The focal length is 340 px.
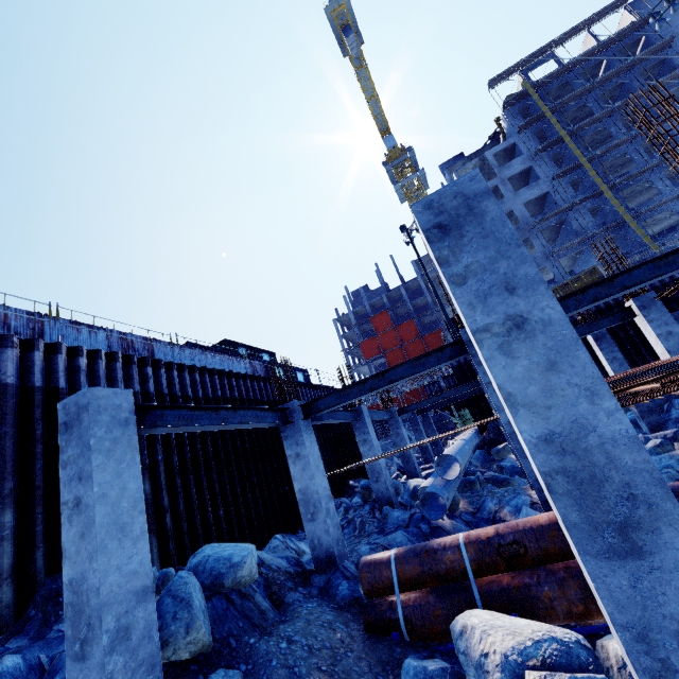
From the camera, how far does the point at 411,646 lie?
519 centimetres

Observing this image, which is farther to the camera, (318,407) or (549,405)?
(318,407)

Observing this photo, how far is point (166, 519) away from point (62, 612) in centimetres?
321

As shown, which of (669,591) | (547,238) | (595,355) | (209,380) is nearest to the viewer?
(669,591)

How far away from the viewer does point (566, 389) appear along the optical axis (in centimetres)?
225

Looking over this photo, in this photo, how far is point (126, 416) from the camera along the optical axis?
4.60m

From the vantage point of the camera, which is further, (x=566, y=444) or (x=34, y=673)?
(x=34, y=673)

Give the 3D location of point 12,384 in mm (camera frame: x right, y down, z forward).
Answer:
(-7272, 1002, 7543)

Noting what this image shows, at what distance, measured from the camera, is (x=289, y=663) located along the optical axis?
4.75m

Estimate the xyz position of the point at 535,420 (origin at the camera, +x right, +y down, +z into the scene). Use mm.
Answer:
(1320, 547, 2289)

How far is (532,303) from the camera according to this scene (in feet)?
7.99

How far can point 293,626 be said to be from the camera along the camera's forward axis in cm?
549

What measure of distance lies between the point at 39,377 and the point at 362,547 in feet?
30.9

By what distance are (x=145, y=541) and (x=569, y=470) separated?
4.62 m

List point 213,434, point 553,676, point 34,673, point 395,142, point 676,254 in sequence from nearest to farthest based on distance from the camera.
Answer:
point 553,676
point 34,673
point 676,254
point 213,434
point 395,142

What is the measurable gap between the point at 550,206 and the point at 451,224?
4820cm

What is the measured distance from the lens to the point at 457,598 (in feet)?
17.3

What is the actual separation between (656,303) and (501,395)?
11475mm

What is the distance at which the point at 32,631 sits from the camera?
5.79m

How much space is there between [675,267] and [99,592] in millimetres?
10068

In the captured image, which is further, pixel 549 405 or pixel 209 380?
pixel 209 380

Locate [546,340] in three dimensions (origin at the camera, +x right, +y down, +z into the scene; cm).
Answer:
(144, 0, 235)

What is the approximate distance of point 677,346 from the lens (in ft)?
32.1
